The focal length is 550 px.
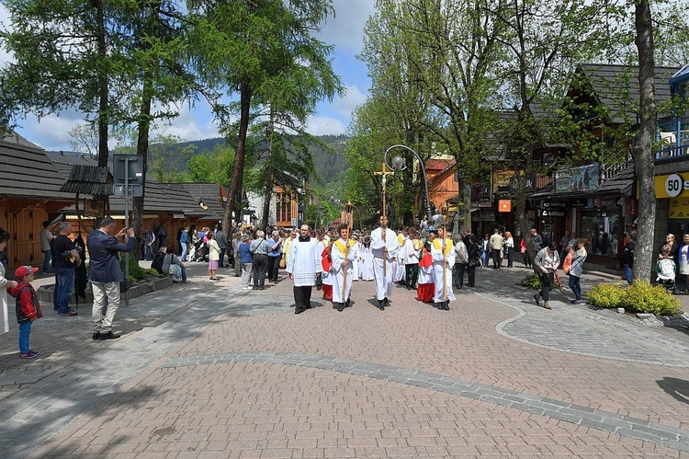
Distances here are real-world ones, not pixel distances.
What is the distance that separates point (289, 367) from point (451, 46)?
14.3 metres

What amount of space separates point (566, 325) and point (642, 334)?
4.11 feet

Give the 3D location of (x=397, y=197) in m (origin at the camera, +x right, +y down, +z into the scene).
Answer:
(3.82, -2.33, 39.91)

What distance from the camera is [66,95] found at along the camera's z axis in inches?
523

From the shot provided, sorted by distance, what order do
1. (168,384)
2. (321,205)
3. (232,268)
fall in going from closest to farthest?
(168,384) < (232,268) < (321,205)

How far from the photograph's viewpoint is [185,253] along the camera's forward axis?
26.8 m

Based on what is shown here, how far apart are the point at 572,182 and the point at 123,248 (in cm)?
2146

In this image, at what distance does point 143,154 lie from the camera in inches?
577

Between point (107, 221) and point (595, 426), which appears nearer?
point (595, 426)

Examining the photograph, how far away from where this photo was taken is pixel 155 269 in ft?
53.2

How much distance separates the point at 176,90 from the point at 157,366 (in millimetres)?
8631

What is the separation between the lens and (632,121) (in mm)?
13547

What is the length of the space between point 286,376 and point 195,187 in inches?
1868

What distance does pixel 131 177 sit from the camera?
1141cm

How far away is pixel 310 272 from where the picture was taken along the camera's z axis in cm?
1159

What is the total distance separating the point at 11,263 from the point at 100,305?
13507 millimetres

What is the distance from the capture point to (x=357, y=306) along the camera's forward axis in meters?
12.7

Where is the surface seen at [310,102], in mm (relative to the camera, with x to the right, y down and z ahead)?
(-1180, -4343, 18891)

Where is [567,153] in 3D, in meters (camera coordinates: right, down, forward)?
(6.15, -2.10, 15.21)

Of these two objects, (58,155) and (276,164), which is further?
(58,155)

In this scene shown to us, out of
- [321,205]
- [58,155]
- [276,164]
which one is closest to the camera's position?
[276,164]

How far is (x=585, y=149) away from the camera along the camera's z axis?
44.2 feet

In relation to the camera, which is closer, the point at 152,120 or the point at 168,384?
the point at 168,384
